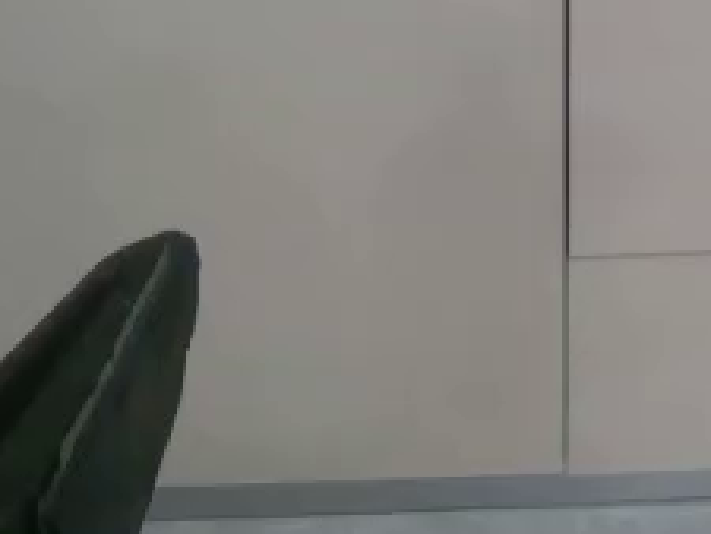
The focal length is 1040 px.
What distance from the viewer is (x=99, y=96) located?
0.62 metres

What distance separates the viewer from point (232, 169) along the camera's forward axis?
64.8cm

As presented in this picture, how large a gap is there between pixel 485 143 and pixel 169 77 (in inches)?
7.21

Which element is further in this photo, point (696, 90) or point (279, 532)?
point (279, 532)

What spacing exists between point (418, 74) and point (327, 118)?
0.06m

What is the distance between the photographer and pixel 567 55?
1.818 ft

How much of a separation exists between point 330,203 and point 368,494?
1.014ft

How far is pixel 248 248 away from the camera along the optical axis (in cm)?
69.3

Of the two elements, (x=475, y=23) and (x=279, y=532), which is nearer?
(x=475, y=23)

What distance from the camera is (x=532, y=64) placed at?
1.849 ft

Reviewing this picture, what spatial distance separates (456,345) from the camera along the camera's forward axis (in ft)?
2.43

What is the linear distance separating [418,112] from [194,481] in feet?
1.36

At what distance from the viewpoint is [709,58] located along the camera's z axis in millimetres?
541

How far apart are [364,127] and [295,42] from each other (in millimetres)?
65

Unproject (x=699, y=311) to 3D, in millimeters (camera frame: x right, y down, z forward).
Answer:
(233, 29, 674)

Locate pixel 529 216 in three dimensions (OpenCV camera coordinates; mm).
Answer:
(110, -32, 639)

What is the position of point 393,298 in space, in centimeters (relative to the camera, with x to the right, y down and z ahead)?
(2.8, 2.1, 71.4)

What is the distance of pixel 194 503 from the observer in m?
0.90

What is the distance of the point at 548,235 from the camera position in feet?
2.13

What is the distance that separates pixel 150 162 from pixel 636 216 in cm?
29.9
